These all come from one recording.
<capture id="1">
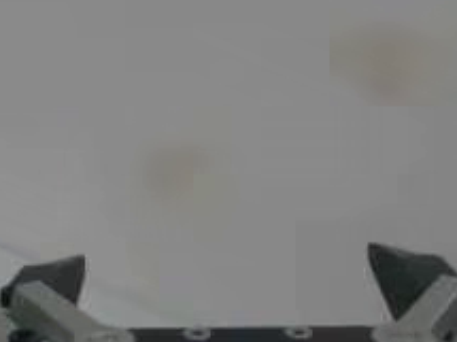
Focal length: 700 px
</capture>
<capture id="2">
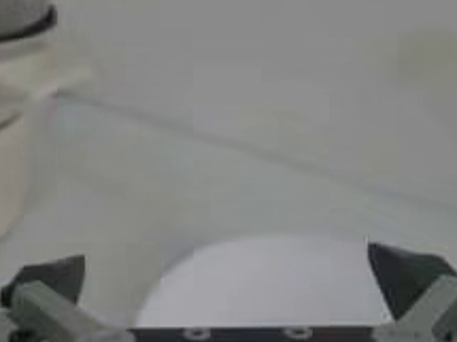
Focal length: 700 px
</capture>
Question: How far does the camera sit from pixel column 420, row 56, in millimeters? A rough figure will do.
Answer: approximately 655 mm

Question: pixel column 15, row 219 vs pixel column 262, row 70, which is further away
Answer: pixel column 262, row 70

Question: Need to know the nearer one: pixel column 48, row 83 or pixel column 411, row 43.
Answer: pixel column 48, row 83

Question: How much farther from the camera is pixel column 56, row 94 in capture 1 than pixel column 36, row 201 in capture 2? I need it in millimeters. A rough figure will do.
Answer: 157 mm

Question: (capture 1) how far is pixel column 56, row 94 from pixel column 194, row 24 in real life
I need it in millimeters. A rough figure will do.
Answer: approximately 153 mm

